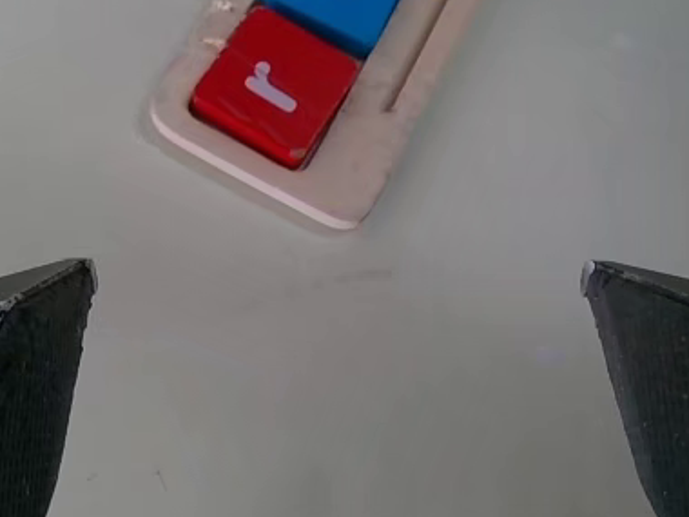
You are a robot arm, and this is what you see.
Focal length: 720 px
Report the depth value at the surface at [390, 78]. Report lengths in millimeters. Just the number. 178
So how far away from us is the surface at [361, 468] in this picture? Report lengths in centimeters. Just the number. 15.5
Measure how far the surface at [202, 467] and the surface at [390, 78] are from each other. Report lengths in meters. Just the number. 0.102
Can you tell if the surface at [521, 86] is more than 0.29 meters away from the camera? no
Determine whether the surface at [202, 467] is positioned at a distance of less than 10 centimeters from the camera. no
